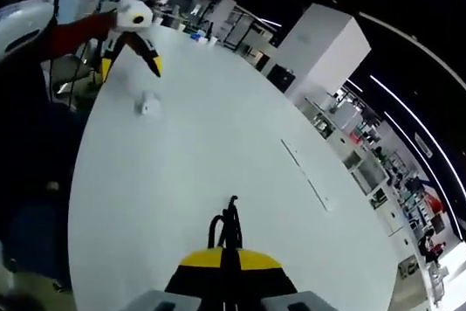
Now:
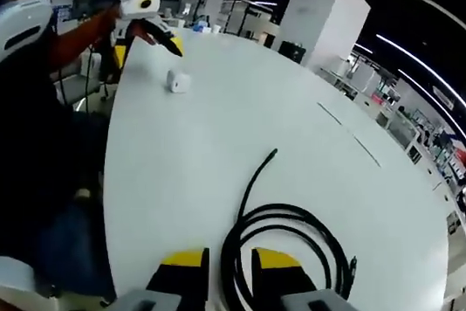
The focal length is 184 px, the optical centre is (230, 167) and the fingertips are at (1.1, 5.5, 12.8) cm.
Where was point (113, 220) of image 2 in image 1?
[76, 219]
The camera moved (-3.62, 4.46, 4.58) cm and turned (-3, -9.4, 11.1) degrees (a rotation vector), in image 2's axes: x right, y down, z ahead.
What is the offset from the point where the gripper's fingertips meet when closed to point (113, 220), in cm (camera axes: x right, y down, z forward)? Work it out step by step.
Match in image 1: (76, 219)
Lens distortion: too large to triangulate
Estimated depth ≈ 13.5 cm
Right of the camera ≈ -10.4 cm
Down from the camera ≈ 4.8 cm
From the fingertips = (right, down, depth) - fingertips = (-10.4, 4.8, 13.5) - (1.1, 5.5, 12.8) = (-11.5, -0.7, 0.7) cm
If I closed now, would that point be between the fingertips? no
